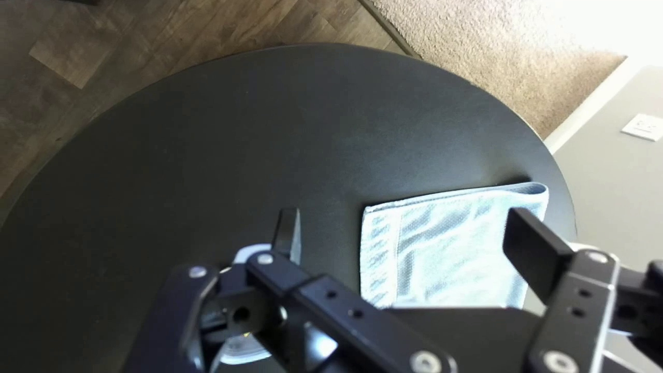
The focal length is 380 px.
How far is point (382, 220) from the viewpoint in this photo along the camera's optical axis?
0.620m

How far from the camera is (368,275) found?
641mm

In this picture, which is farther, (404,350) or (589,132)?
(589,132)

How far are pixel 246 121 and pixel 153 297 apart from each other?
318 millimetres

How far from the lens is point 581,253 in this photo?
12.0cm

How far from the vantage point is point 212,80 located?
49.1cm

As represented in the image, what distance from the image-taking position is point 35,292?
0.550m

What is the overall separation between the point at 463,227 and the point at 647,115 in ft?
4.010

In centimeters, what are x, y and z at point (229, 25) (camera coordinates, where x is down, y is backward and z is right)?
(-50.3, -117.8, -32.1)

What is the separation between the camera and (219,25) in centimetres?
117.3

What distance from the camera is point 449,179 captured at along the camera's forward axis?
62.5 cm

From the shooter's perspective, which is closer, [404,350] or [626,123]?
[404,350]

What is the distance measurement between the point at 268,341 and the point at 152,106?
0.458 m

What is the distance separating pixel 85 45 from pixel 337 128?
3.203ft

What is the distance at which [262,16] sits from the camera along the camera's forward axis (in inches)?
46.84

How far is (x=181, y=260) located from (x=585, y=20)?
1.665 meters

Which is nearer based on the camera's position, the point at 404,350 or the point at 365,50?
the point at 404,350

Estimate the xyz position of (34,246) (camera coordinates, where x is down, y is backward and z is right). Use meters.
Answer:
(0.081, -0.523, -0.410)

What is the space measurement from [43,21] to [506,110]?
123.1 cm

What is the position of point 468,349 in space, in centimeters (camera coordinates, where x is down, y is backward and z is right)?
(3.5, -8.2, 2.9)

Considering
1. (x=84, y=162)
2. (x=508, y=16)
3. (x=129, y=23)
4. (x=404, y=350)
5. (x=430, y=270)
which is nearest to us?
(x=404, y=350)

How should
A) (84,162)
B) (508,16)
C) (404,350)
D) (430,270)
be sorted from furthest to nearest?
(508,16) > (430,270) > (84,162) > (404,350)

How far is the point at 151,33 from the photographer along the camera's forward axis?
44.80 inches
